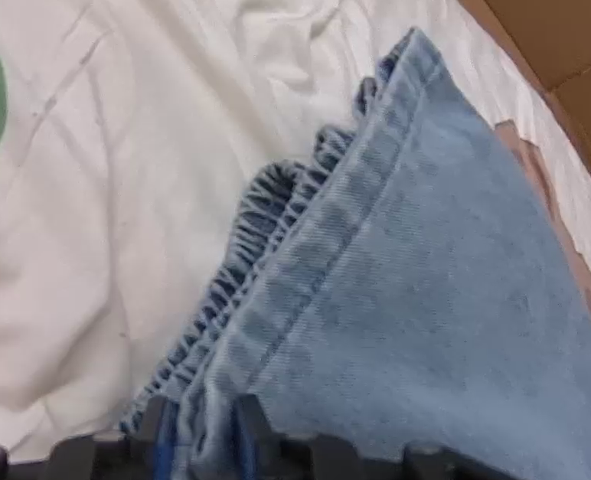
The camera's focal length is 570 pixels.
[request] depth of the spot at pixel [435, 129]
[reply] 221 millimetres.
[request] depth of the spot at pixel [556, 142]
[reply] 482 millimetres.
[request] depth of the spot at pixel [327, 448]
[reply] 94 millimetres.
[request] depth of the spot at pixel [268, 9]
[reply] 260 millimetres.
[request] depth of the spot at pixel [306, 117]
[reply] 255 millimetres.
[request] depth of the spot at pixel [425, 161]
[reply] 212 millimetres.
[request] Estimate the distance between the camera and the spot at pixel [524, 35].
[reply] 557 millimetres.
